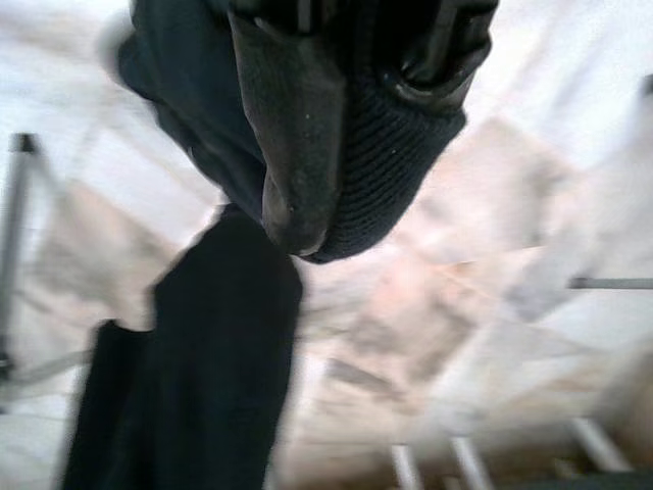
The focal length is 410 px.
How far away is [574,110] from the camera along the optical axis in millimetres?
751

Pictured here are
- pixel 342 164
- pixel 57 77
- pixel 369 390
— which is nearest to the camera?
pixel 342 164

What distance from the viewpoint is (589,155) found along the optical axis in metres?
0.805

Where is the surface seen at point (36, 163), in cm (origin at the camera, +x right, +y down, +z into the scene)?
(-46.5, -14.4, 64.9)

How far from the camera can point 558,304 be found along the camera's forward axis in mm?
1005

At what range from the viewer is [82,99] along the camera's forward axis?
0.622 metres

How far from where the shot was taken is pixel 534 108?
0.737m

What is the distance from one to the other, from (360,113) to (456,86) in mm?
15

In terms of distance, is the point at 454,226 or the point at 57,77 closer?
the point at 57,77

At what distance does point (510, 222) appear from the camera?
859 mm

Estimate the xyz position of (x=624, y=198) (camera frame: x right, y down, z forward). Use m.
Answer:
(0.641, -0.118, 0.865)

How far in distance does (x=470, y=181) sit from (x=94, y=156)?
682 millimetres

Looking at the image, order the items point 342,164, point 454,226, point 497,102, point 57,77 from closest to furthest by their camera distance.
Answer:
point 342,164 < point 57,77 < point 497,102 < point 454,226

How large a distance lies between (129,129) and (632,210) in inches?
40.15

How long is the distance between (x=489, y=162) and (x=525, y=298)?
384 mm

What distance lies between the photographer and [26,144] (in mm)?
627

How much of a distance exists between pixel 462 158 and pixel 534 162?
0.499 ft

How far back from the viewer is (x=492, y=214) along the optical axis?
33.24 inches

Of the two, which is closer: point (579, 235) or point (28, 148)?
point (28, 148)

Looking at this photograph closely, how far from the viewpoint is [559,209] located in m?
0.859

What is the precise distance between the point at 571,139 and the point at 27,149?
3.130 feet

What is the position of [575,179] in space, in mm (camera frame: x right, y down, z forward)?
(512, -152, 827)
